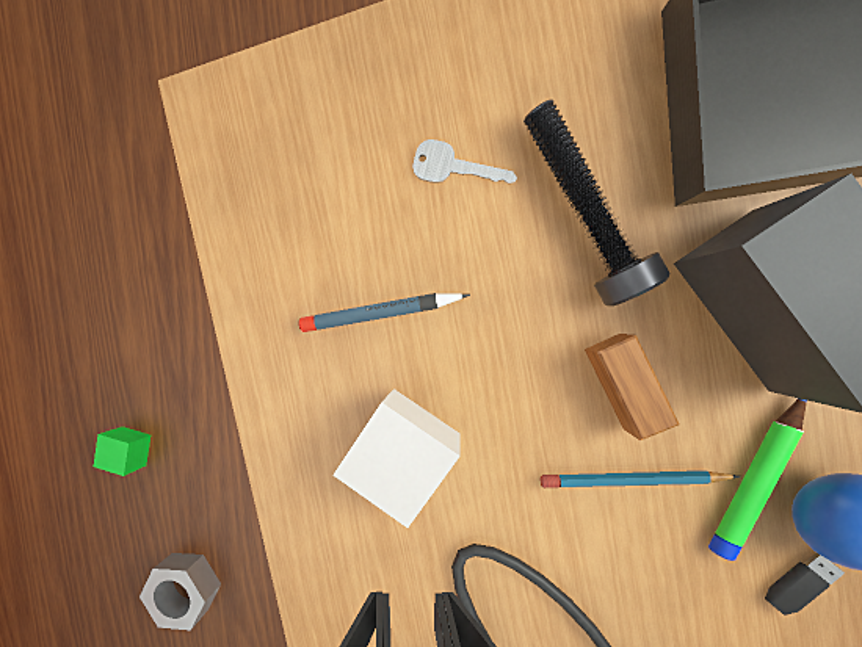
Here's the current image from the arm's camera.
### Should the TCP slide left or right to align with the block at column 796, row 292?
Right, no doubt.

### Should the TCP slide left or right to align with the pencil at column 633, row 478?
Right, no doubt.

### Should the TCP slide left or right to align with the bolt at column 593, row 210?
Right, no doubt.

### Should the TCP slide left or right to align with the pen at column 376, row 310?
Left, no doubt.

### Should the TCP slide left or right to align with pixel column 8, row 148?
Left, no doubt.

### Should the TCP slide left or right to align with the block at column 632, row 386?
Right, no doubt.

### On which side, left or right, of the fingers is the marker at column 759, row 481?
For the marker at column 759, row 481, it's right.

